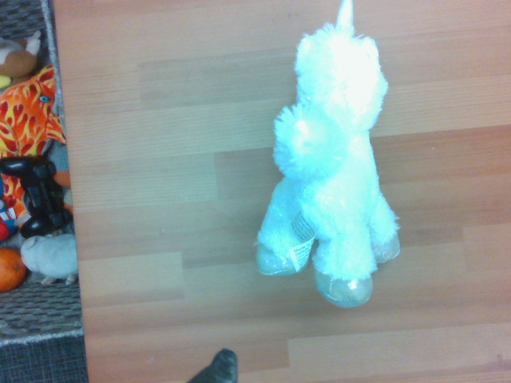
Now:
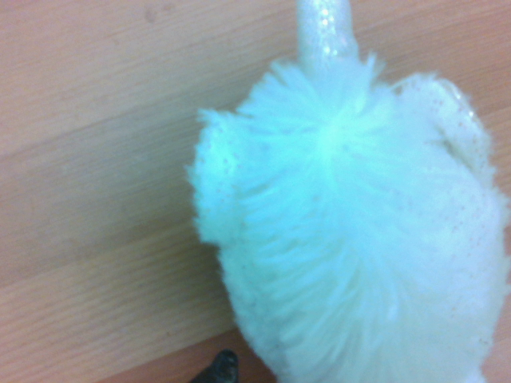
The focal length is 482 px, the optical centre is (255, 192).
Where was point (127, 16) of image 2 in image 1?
[281, 15]
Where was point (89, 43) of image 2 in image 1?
[266, 21]
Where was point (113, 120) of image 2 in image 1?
[267, 48]
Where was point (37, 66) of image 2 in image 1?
[248, 25]
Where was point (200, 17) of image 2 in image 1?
[305, 21]
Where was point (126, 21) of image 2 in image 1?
[280, 17]
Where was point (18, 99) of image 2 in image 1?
[239, 35]
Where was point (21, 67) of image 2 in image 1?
[242, 24]
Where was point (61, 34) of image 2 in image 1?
[258, 17]
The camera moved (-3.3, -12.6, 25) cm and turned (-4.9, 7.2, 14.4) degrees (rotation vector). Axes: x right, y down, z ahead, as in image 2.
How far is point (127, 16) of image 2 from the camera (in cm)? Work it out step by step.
Match in image 1: (281, 15)
Lens distortion: small
Without the rotation = (281, 15) rotated by (4.9, -7.2, -14.4) degrees = (169, -28)
Shift in y = -28 - 16 = -44 px
Pixels from centre = -28 - 192 = -220 px
Depth = (focal length × move down - pixels from centre × move ahead) / shift = (482 × (-12.6) - (-220) × 25) / (-44) = (-6073.2 - (-5500)) / (-44) = -573.2 / (-44) = 13.0 cm
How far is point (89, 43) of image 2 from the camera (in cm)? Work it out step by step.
Match in image 1: (266, 21)
Lens distortion: small
Without the rotation = (266, 21) rotated by (4.9, -7.2, -14.4) degrees = (155, -18)
Shift in x = 155 - 89 = 66 px
Pixels from centre = 155 - 255 = -100 px
Depth = (focal length × move right - pixels from centre × move ahead) / shift = (482 × (-3.3) - (-100) × 25) / 66 = (-1590.6 - (-2500)) / 66 = 909.4 / 66 = 13.8 cm
